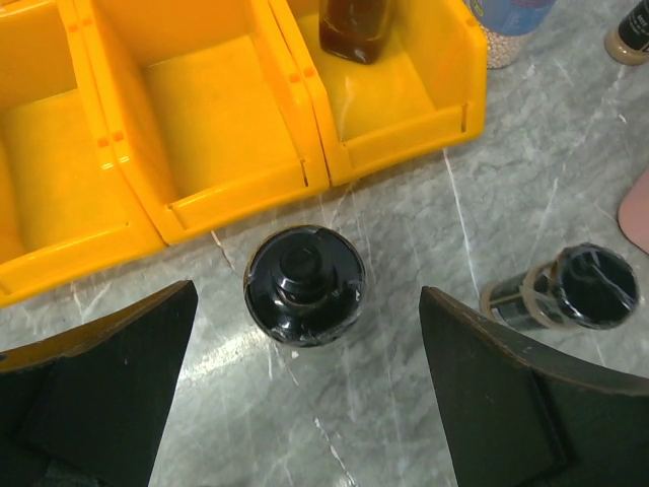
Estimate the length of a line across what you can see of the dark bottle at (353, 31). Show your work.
Physical size: about 5.4 cm
Opposite edges: (319, 31), (387, 31)
Apparent size = 387 - 319 = 68 px
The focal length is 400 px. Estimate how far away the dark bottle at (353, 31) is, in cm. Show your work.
Depth = focal length * physical size / apparent size = 400 * 5.4 / 68 = 31.8 cm
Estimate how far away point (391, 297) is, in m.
0.290
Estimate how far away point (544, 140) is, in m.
0.322
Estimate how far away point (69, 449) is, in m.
0.077
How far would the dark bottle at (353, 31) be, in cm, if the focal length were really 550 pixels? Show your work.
Depth = focal length * physical size / apparent size = 550 * 5.4 / 68 = 43.7 cm
